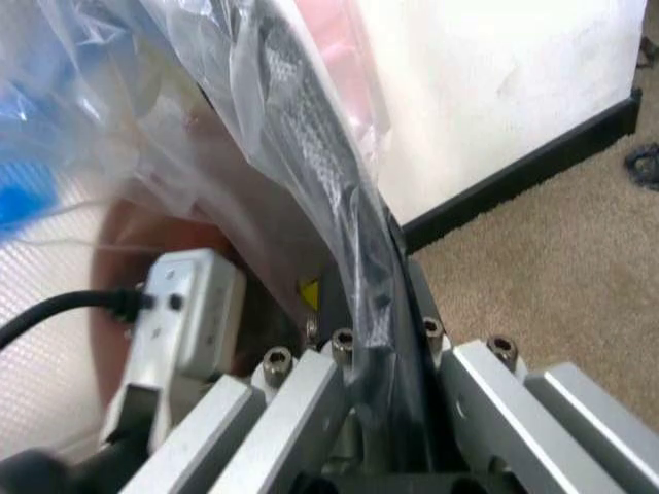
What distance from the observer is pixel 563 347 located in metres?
0.407

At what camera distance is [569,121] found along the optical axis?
475 millimetres

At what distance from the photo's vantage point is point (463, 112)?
1.449ft

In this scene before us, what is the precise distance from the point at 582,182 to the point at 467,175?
0.169 m

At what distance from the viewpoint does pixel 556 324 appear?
1.384 ft

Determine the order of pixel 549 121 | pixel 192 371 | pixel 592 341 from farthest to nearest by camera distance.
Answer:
1. pixel 549 121
2. pixel 592 341
3. pixel 192 371

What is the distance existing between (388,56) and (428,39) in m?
0.048

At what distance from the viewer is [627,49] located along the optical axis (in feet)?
1.405

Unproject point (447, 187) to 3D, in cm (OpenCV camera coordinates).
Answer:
(18.3, -7.1, 50.6)

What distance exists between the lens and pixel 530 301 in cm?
44.9

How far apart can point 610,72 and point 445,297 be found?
31.3 centimetres

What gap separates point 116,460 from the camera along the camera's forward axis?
0.110 m

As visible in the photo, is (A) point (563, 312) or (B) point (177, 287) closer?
(B) point (177, 287)

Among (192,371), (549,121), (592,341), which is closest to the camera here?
(192,371)

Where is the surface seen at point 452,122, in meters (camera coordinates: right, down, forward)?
(0.169, -0.128, 0.448)

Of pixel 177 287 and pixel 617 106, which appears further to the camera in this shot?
pixel 617 106

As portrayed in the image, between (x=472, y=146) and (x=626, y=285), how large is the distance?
0.745 feet

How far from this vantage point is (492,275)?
489mm

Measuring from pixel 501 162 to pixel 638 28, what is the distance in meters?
0.187

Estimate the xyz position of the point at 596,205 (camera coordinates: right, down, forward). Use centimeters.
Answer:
(38.3, -4.8, 46.9)

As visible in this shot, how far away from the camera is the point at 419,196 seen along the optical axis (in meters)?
0.511

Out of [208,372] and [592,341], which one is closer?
[208,372]

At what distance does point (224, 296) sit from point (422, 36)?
1.125ft
